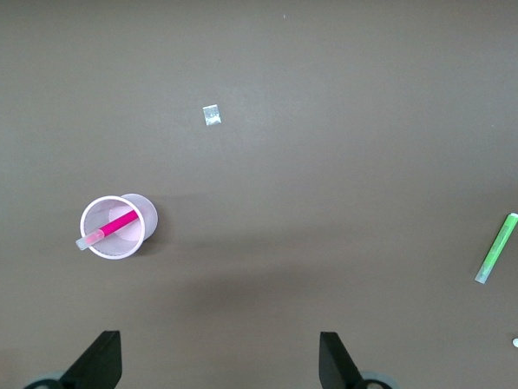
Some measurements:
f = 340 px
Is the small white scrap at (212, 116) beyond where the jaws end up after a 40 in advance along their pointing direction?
no
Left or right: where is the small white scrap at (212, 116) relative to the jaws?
left
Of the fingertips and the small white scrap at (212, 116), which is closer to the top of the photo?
the small white scrap at (212, 116)
